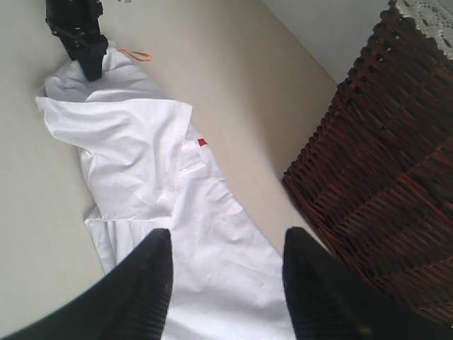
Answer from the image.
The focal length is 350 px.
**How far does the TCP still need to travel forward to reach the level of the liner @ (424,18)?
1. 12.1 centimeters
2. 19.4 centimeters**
2

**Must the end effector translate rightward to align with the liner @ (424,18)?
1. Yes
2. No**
1

